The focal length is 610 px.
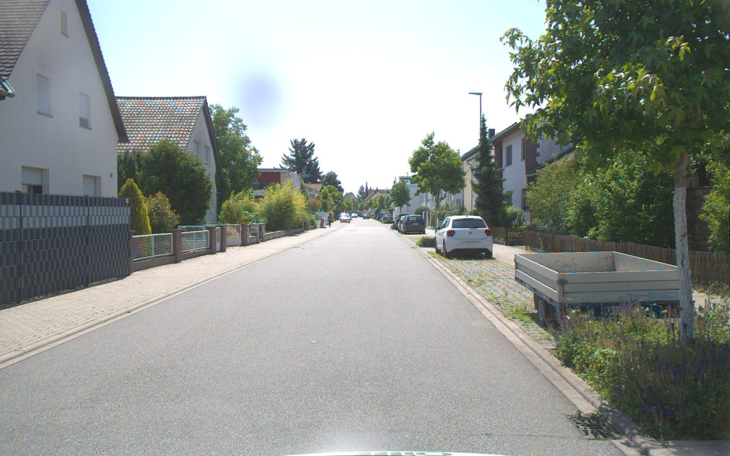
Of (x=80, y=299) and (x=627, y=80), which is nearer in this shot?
(x=627, y=80)

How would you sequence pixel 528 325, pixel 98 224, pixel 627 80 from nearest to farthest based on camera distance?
1. pixel 627 80
2. pixel 528 325
3. pixel 98 224

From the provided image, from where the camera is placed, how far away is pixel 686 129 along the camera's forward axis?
18.6ft

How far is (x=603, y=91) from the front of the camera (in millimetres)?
5212

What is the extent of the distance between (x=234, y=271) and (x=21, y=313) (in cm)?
752

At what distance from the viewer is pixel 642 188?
1575cm

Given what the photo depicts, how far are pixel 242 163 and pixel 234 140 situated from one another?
508cm

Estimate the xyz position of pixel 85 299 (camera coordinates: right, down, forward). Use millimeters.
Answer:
(-5261, 1318, 11303)

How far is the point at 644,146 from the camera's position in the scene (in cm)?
628

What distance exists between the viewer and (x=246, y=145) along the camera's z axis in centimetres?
5286

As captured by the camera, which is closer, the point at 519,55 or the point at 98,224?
the point at 519,55

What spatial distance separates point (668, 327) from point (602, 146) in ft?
6.54

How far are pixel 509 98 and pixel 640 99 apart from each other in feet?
5.91

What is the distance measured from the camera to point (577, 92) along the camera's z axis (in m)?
5.84

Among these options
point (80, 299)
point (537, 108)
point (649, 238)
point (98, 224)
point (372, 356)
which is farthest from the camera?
point (649, 238)

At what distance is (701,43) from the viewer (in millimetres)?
5430

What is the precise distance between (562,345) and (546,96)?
8.33 feet

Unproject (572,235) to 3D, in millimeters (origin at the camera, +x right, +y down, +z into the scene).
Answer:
(6473, 329, 19676)

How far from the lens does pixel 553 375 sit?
6.24 meters

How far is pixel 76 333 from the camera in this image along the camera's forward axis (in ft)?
27.7

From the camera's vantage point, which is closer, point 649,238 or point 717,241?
point 717,241

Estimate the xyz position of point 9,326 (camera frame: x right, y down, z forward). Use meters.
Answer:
(-5.12, 1.38, 8.69)

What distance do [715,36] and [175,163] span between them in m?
27.1
